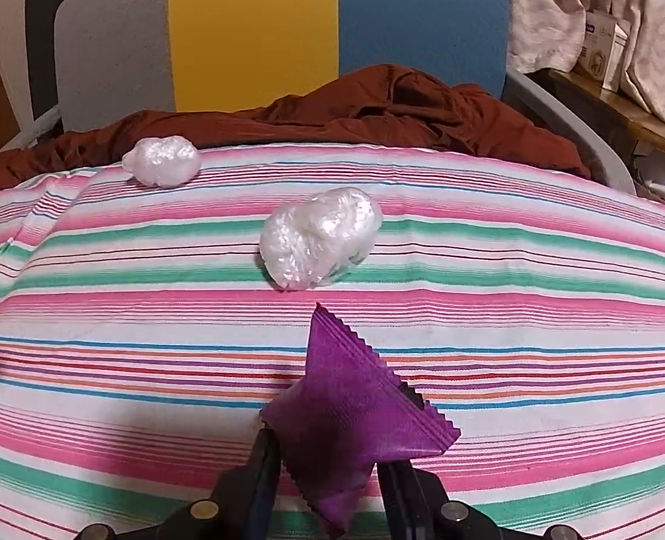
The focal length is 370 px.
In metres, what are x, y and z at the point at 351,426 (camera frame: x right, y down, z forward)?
(0.005, 0.042, 0.094)

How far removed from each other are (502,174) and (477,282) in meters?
0.151

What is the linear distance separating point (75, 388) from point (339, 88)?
44.1 cm

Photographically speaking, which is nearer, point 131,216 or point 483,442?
point 483,442

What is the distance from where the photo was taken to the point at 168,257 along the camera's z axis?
0.226 m

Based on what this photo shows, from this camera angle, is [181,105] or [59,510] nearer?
[59,510]

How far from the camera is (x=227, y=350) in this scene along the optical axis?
177mm

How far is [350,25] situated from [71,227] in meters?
0.689

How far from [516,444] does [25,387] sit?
0.872 ft

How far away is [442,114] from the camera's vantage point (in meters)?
0.474

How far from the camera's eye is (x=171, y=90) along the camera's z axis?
75.7 cm

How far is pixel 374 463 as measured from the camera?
0.088m

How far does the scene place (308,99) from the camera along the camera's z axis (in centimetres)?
45.1

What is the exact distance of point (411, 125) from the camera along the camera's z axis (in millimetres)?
456

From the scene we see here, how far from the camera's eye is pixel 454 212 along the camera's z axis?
26.0 centimetres

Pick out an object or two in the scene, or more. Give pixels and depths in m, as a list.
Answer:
- rust-brown garment (359, 113): 0.432 m
- cloth (571, 343): 0.181 m
- purple sachet (353, 415): 0.095 m

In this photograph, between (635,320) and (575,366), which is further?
(635,320)

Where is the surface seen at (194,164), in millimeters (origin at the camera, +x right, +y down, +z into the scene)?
(-110, -89, 280)
